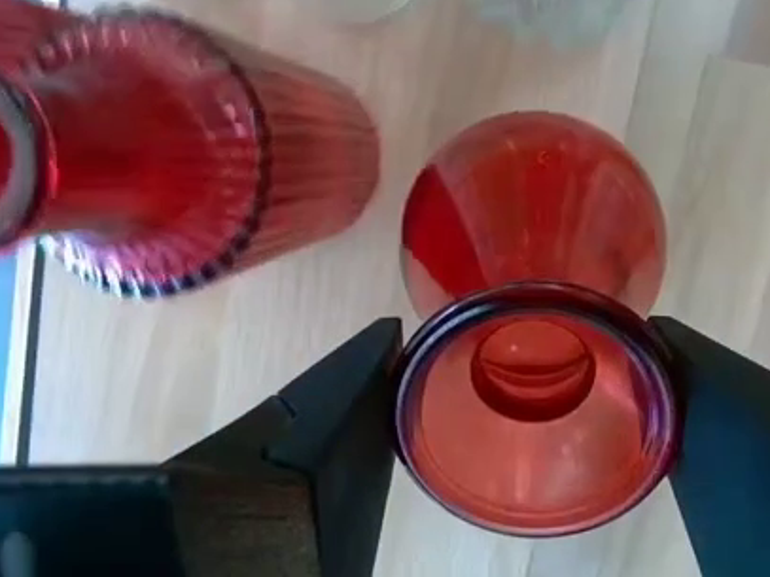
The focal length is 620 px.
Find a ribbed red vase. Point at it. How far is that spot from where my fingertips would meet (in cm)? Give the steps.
Where the fingertips would meet: pixel (534, 349), depth ≈ 11.0 cm
Ribbed red vase: pixel (114, 133), depth ≈ 10.0 cm
Ahead = object depth − fingertip depth = 10.0 − 11.0 = -1.0 cm
Right of the fingertips ≈ -7.0 cm
Down from the fingertips ≈ -3.7 cm
Total distance = √(ahead² + right² + down²) = √((-1.0)² + (-7.0)² + (-3.7)²) = 8.0 cm
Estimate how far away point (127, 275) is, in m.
0.120
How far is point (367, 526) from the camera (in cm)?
8.5
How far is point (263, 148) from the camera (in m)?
0.123
